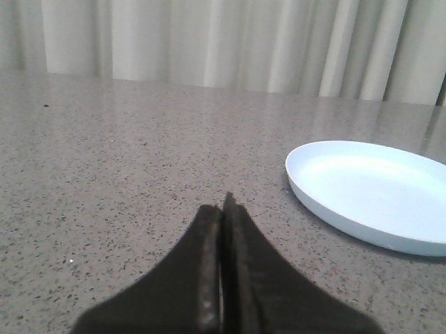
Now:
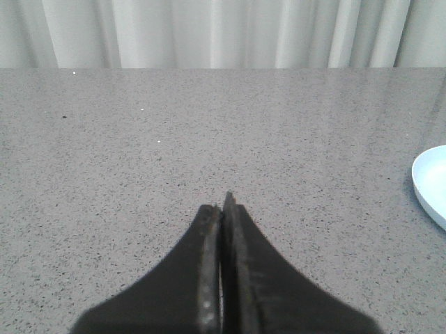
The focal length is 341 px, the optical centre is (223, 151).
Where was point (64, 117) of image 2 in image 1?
[45, 105]
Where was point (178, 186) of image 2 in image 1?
[163, 166]
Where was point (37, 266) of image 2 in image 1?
out of view
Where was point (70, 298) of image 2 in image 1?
[19, 254]
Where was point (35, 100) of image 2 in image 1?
[16, 91]
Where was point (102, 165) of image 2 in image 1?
[80, 144]
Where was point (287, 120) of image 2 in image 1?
[280, 128]
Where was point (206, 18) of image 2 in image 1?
[203, 36]
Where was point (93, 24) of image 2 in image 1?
[90, 32]
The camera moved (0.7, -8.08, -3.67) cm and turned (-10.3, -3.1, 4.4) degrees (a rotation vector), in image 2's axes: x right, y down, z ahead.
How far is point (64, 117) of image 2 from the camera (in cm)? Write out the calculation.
Same point in image 1: (45, 105)
Lens distortion: small
Without the rotation = (45, 105) rotated by (10.3, 3.1, -4.4) degrees = (56, 56)
Disparity in y = 56 − 117 = -61 px
Pixels from centre = 56 − 151 = -95 px
Depth = (focal length × move down − pixels from centre × move ahead) / disparity = (341 × (-8.08) − (-95) × (-3.67)) / (-61) = (-2755.28 − 348.65) / (-61) = -3103.93 / (-61) = 50.9 cm
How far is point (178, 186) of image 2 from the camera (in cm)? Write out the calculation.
Same point in image 1: (163, 166)
Lens distortion: small
Without the rotation = (163, 166) rotated by (10.3, 3.1, -4.4) degrees = (180, 108)
Disparity in y = 108 − 186 = -78 px
Pixels from centre = 108 − 151 = -43 px
Depth = (focal length × move down − pixels from centre × move ahead) / disparity = (341 × (-8.08) − (-43) × (-3.67)) / (-78) = (-2755.28 − 157.81) / (-78) = -2913.09 / (-78) = 37.3 cm
